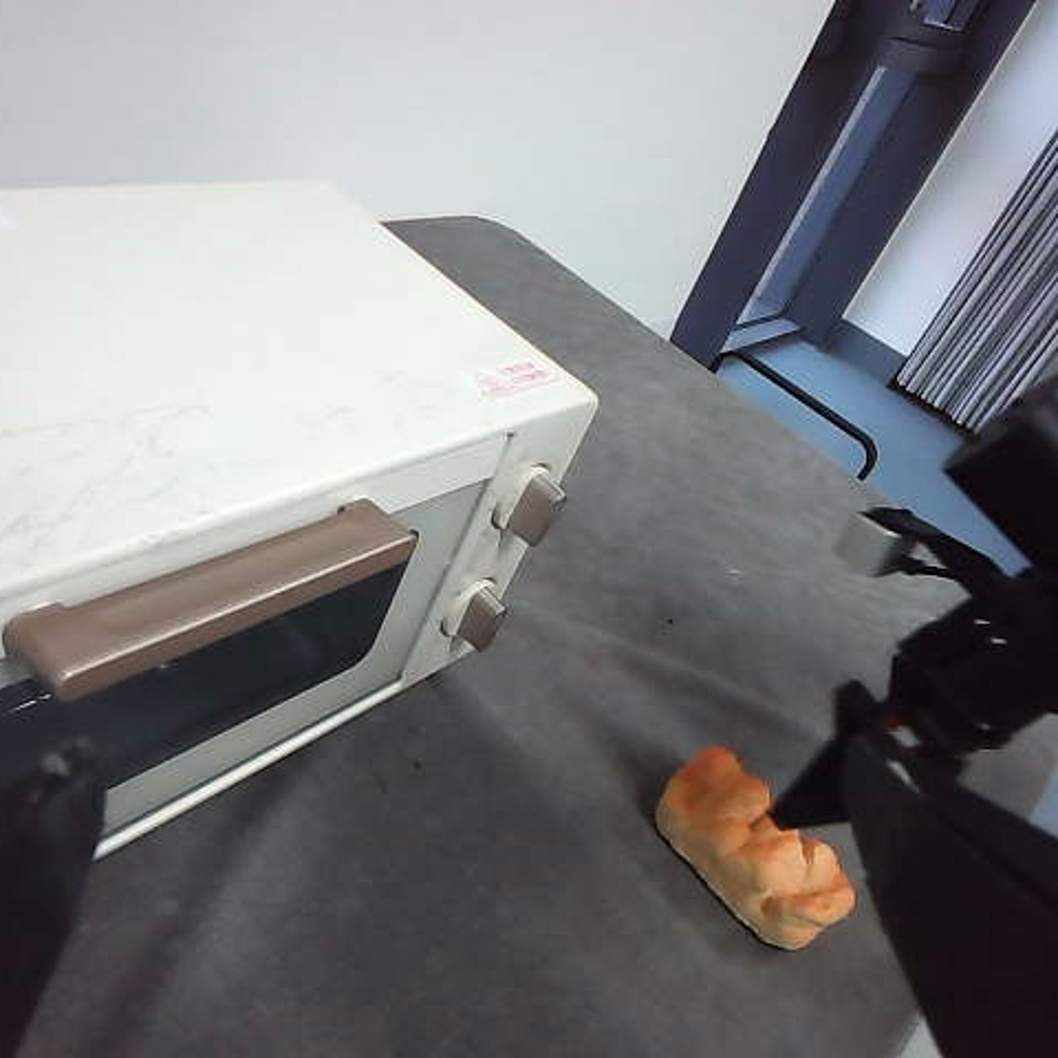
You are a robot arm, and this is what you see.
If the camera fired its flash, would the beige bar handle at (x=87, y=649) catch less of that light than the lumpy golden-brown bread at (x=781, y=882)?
no
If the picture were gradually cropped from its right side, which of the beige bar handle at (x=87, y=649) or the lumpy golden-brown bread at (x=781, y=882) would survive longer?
the beige bar handle
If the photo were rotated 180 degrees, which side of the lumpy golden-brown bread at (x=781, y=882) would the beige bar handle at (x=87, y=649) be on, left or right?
right
